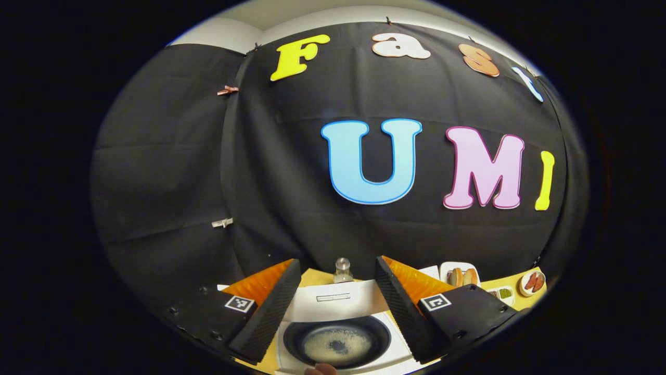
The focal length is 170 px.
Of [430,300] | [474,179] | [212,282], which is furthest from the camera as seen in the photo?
[212,282]

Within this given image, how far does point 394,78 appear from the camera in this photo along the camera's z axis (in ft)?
1.410

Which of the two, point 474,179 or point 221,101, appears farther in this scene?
point 221,101

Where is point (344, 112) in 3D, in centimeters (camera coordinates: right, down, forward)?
(3.6, -30.6, 51.6)

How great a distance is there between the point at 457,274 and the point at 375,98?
0.634 m

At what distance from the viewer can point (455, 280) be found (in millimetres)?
257

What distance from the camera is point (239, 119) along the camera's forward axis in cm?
63.9

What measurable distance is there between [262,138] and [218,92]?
1.432ft

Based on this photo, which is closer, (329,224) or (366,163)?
(366,163)

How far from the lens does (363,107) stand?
0.492m

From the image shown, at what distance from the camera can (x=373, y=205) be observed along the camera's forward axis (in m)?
0.532

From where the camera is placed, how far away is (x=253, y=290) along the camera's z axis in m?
0.084

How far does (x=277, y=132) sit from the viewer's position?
604 millimetres

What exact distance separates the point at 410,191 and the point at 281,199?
1.569 feet

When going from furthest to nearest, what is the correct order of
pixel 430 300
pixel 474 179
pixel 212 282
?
pixel 212 282
pixel 474 179
pixel 430 300

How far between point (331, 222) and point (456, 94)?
0.704 m

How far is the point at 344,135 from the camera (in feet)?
1.739

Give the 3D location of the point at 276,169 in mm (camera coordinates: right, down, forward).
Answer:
(-227, -98, 621)

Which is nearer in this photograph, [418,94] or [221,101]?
[418,94]

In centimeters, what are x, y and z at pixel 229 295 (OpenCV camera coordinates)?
(-6.2, 7.0, 6.5)

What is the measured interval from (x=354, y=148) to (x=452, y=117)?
0.369m

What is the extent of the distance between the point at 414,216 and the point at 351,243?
9.87 inches

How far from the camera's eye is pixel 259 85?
0.589 meters
